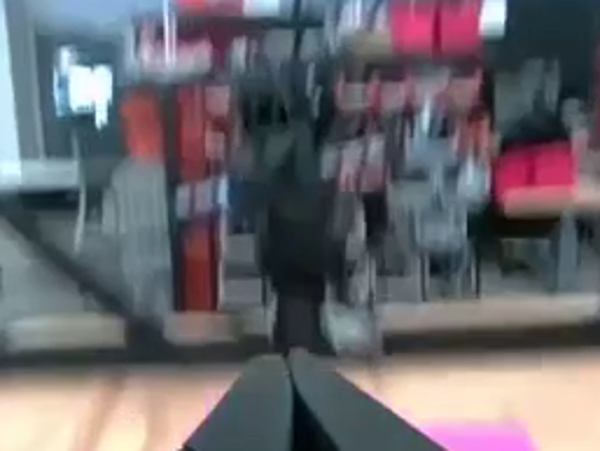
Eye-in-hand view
> For the surface at 15,426 and the surface at 482,206, whose distance to the camera is larger? Reply in plain English.
It's the surface at 482,206.
> Which object, the surface at 337,24 or the surface at 468,337, has more distance to the camera? Reply in plain English.
The surface at 337,24.
> Does the surface at 108,304 appear deeper in the image than the surface at 281,73? Reply YES or NO.
YES
> Depth to the surface at 106,372, please. Give it in centimetres. A rough figure will do. Reply in plain English.
74 centimetres from the camera.
> What is the direct line distance between the surface at 468,337 and the surface at 106,372 (centimetres)? A rough figure will do. Reply in plain English.
Best guess: 36 centimetres.
> how far apart the surface at 281,73 and the surface at 108,304
Give it in centimetres. A rough figure will do. Reply in plain English.
It's about 29 centimetres.
